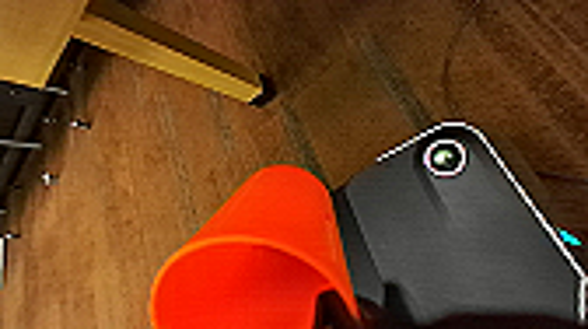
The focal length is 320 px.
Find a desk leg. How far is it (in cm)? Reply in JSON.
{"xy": [113, 29], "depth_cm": 63.2}
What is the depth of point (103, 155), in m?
2.00
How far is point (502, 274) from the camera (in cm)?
38.2
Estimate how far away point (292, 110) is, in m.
1.02
